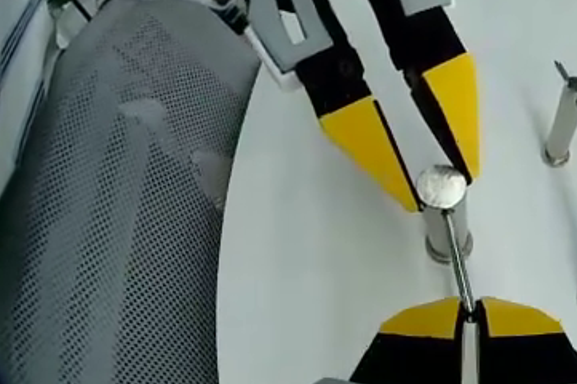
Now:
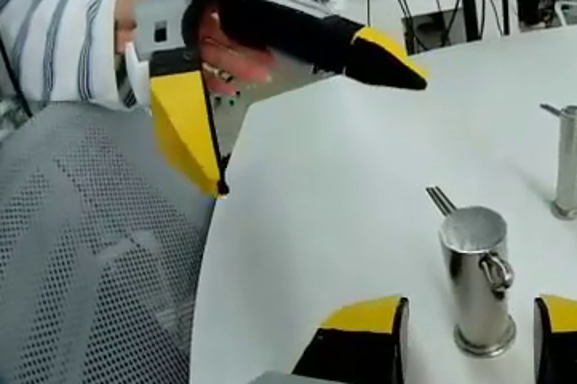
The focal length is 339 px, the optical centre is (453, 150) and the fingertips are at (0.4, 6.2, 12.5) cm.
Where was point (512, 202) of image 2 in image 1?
[511, 130]
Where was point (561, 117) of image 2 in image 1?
[565, 85]
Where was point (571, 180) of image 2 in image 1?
[560, 138]
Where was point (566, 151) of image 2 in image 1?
[562, 116]
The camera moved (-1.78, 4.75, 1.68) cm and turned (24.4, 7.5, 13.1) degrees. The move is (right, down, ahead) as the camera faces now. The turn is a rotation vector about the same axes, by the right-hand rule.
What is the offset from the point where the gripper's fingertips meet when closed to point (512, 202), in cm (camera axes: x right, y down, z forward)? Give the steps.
Match in image 1: (511, 130)
Lens distortion: small
With the camera's turn undone = (511, 130) rotated by (-24.4, -7.5, -13.1) degrees = (479, 270)
Parallax in y = 270 - 202 = 68 px
Pixels from centre = 270 - 150 = 120 px
Depth = (focal length * move down - pixels from centre * move ahead) / parallax = (339 * 4.75 - 120 * 1.68) / 68 = (1610.25 - 201.6) / 68 = 1408.65 / 68 = 20.7 cm
Right of the camera = (x - centre x) * depth / focal length = (512 - 453) * 20.7 / 339 = 3.6 cm
Down from the camera = (y - centre y) * depth / focal length = (202 - 150) * 20.7 / 339 = 3.2 cm
Offset = (right, down, depth) - fingertips = (3.6, 3.2, 20.7) - (0.4, 6.2, 12.5) = (3.2, -3.0, 8.2) cm
If I closed now, would that point be between the fingertips? no
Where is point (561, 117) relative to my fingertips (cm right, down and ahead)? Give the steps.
Match in image 1: (565, 85)
Lens distortion: small
With the camera's turn undone = (565, 85) rotated by (-24.4, -7.5, -13.1) degrees = (517, 212)
Parallax in y = 212 - 117 = 95 px
Pixels from centre = 212 - 150 = 62 px
Depth = (focal length * move down - pixels from centre * move ahead) / parallax = (339 * 4.75 - 62 * 1.68) / 95 = (1610.25 - 104.16) / 95 = 1506.09 / 95 = 15.9 cm
Right of the camera: about 5.3 cm
Down from the camera: about -1.6 cm
Offset = (right, down, depth) - fingertips = (5.3, -1.6, 15.9) - (0.4, 6.2, 12.5) = (4.9, -7.8, 3.4) cm
If I closed now, would that point be between the fingertips? no
